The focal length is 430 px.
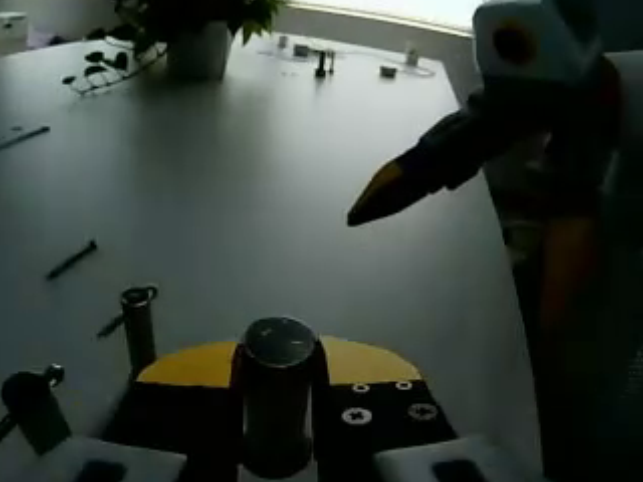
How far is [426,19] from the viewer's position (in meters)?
2.08

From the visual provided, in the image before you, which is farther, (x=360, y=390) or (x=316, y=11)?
(x=316, y=11)

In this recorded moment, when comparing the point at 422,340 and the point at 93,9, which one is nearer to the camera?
the point at 422,340

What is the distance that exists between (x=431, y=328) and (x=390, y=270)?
69mm

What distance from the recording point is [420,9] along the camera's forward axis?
2.06 m

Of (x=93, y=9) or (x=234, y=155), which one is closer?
(x=234, y=155)

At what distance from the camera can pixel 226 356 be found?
108mm

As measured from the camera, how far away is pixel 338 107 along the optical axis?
762mm

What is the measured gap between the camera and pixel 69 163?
398 mm

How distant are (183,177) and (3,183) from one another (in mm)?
193

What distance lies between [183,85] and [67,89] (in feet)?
0.75

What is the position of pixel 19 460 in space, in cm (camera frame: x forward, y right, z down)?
(14.3, -13.2, 11.3)

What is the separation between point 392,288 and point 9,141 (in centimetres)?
47.3

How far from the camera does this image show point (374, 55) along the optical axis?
1560 millimetres

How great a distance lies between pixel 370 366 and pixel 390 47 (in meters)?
2.38

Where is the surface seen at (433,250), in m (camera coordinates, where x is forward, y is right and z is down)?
(0.373, 0.099, 0.010)

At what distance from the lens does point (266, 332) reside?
0.12 m

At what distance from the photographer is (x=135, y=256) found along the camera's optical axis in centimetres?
29.6

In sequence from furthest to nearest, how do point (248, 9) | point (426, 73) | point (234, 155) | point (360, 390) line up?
point (426, 73) > point (248, 9) > point (234, 155) > point (360, 390)

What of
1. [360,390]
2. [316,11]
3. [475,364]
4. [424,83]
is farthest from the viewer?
[316,11]

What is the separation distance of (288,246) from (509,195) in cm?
238.2

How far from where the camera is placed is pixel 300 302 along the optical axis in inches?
11.38

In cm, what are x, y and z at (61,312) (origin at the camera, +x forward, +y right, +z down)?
(23.0, -16.0, 5.2)
